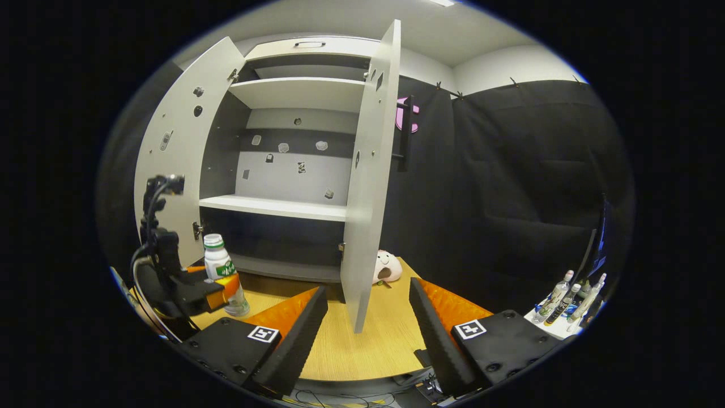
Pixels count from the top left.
### Give me the depth of the point at (461,201). No need to be exact. Answer in a sentence.
That's 1055 mm.

### Which of the point at (349,339) and the point at (274,287) is at the greater distance from the camera? Answer in a sentence.
The point at (274,287) sits farther back.

### What's the spatial distance between the point at (461,201) and the point at (274,287)? No need to be exact. Tell me briefly.
Around 1158 mm.

### How do the point at (461,165) and the point at (265,292) compare, which is closer to the camera? Tell me briefly.
The point at (265,292), by the look of it.

### Relative to the camera, is the point at (405,174) farther off than the point at (285,305)? True or false?
true

